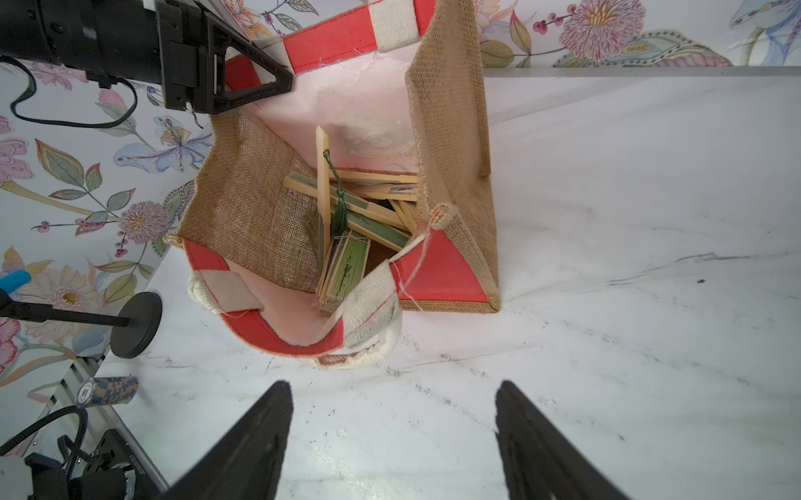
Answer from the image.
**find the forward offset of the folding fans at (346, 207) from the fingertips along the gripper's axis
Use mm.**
Approx. 260 mm

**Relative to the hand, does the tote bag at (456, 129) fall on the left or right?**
Right

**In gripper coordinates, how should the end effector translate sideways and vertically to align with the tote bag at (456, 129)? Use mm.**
Right by 50 mm / up by 62 mm

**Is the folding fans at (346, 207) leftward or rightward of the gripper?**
Left

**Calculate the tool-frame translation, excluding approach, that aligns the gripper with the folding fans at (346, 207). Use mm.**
Left by 57 mm / down by 31 mm

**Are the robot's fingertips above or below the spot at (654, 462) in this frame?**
Above

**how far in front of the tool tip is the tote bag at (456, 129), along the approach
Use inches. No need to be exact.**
Approx. 7 in

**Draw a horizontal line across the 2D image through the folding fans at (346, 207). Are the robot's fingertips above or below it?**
Below

